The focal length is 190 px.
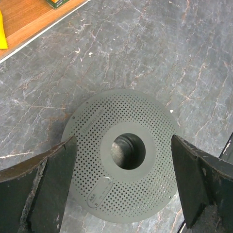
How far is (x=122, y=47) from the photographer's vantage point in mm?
403

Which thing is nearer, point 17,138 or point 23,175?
point 23,175

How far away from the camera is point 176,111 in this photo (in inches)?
15.86

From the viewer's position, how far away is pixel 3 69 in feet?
1.076

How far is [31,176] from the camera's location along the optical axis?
0.080 meters

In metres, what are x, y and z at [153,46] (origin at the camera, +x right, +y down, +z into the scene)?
(0.083, -0.159, 0.426)

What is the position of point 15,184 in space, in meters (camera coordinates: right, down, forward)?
(-0.036, 0.024, 0.069)

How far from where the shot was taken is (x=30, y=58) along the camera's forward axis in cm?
34.5

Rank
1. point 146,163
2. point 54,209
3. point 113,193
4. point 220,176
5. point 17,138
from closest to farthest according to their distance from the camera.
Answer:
point 220,176 → point 54,209 → point 113,193 → point 146,163 → point 17,138

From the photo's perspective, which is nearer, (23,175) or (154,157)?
(23,175)

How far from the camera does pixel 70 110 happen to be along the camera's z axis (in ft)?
1.126

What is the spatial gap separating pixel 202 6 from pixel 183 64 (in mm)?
202

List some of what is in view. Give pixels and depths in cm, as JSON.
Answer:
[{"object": "spool", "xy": [123, 189], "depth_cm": 27.1}]

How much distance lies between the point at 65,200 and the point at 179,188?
0.075 metres

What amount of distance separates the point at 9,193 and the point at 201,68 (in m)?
0.479

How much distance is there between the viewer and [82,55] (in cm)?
37.3

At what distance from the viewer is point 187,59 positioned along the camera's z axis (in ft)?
1.461

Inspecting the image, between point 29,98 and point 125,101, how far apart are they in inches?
6.45
